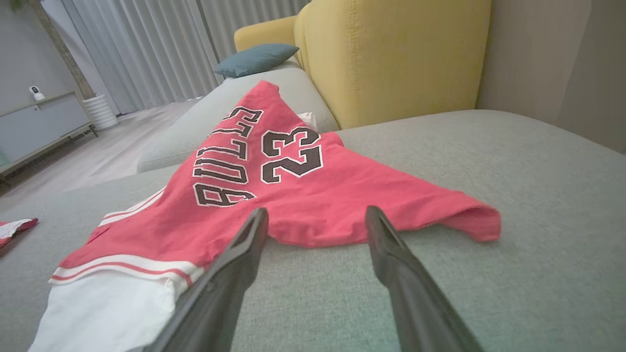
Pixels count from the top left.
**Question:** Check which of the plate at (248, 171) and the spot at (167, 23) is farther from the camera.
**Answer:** There isn't a plate in this view.

**Question:** What's the camera's distance to the spot at (325, 140)?
**Answer:** 12.0 inches

**Question:** depth from camera for the hem at (317, 229)
**Answer:** 8.0 inches

